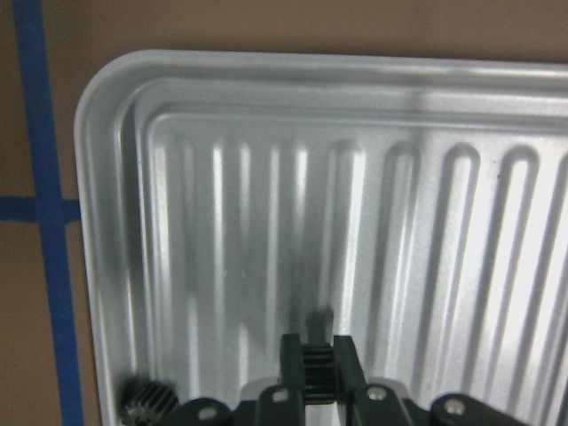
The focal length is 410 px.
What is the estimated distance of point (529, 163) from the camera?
14.6 centimetres

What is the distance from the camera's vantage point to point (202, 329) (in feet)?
0.55

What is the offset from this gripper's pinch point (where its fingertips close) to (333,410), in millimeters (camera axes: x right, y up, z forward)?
(8, -26, 14)

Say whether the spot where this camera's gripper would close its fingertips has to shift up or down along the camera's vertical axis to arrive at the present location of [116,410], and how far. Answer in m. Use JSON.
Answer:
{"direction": "down", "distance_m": 0.021}

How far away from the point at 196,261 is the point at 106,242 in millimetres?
33

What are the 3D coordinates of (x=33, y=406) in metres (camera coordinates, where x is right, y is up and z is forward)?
(-0.112, -0.086, 0.182)

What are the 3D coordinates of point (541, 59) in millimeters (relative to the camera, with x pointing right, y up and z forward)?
(86, 52, 139)

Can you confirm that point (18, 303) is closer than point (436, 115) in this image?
No

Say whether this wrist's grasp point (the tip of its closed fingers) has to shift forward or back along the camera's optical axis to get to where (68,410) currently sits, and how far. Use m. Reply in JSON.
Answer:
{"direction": "forward", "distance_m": 0.021}

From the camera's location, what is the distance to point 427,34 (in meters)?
0.14

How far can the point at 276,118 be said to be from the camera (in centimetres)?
14.5

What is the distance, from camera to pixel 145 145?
147 mm

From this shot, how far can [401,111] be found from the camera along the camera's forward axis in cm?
14.3

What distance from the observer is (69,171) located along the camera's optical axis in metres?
0.15

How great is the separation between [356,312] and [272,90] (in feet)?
0.30

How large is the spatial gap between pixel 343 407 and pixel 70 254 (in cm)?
11.7

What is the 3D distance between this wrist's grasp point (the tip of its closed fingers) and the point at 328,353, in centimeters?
1.4

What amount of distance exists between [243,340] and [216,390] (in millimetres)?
27

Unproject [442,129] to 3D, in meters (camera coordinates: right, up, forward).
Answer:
(0.055, 0.029, 0.144)

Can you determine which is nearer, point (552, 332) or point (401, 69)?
point (401, 69)

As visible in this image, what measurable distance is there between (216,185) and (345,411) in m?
0.09

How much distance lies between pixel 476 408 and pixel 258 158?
0.10 metres

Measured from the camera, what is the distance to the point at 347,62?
0.13 meters

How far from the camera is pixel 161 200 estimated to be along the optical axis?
0.501ft

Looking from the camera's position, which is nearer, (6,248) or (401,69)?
(401,69)
